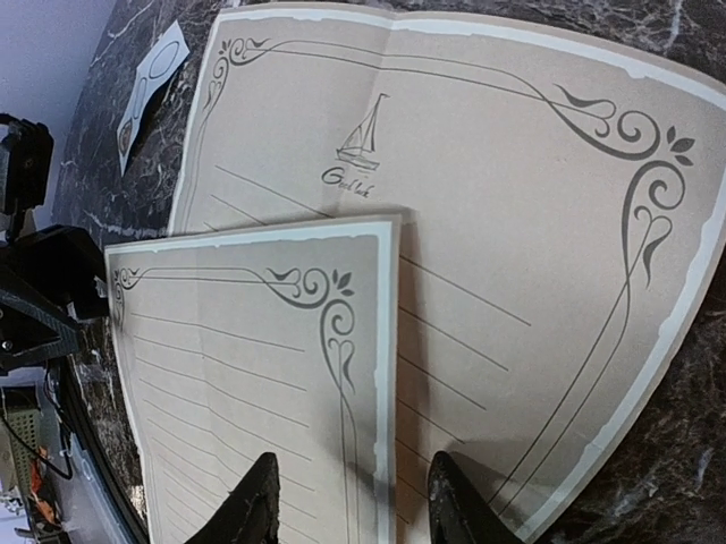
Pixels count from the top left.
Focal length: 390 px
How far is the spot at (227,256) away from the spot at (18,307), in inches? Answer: 5.4 in.
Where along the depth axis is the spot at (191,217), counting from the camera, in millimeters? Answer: 156 mm.
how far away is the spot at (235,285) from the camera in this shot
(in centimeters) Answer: 13.2 cm.
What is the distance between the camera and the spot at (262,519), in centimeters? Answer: 7.4 cm.
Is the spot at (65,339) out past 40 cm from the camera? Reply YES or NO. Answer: NO.
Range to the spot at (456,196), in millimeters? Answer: 91 mm.
